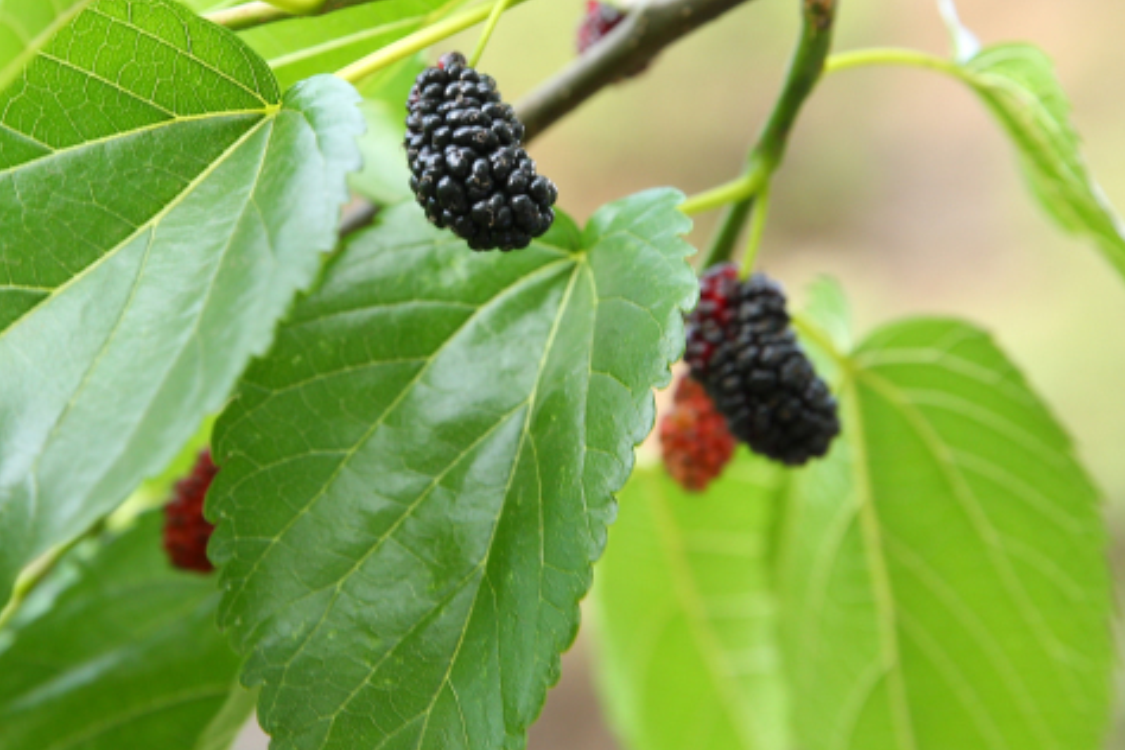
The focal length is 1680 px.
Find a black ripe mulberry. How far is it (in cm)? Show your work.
Position in the image: (758, 369)
Edge pixels: (708, 274), (808, 461)
Apparent size = sqrt((808 - 708)**2 + (461 - 274)**2) = 212 px
Physical size ~ 2.5 cm
Depth = focal length * physical size / apparent size = 1680 * 2.5 / 212 = 19.8 cm
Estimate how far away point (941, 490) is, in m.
0.239
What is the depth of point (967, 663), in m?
0.240
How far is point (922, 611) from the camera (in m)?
0.243
